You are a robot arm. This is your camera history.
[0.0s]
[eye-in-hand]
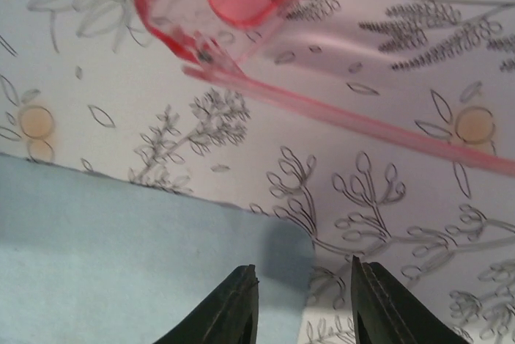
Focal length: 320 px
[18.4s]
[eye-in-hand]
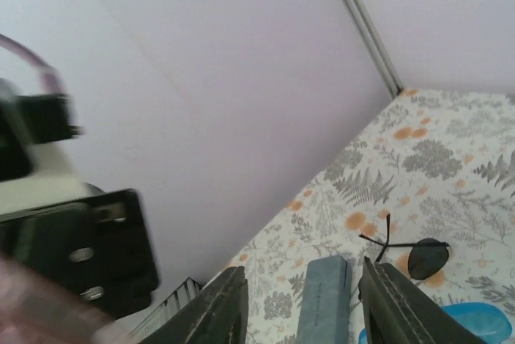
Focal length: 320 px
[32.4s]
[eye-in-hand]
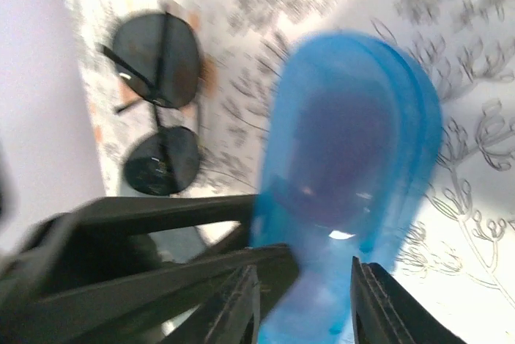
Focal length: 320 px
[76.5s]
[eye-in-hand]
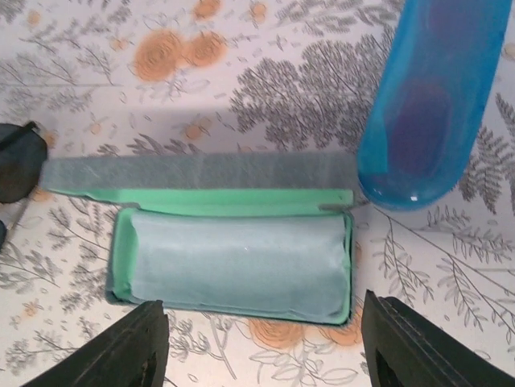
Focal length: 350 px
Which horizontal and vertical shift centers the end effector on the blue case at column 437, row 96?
Right: 3.4 inches, up: 1.6 inches
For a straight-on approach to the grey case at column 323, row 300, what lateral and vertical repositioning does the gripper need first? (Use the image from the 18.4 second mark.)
Right: 0.7 inches, down: 11.8 inches
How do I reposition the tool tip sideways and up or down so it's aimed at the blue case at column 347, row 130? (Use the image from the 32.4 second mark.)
Right: 0.5 inches, up: 1.3 inches
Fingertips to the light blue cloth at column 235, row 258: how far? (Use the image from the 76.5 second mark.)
~5.1 inches
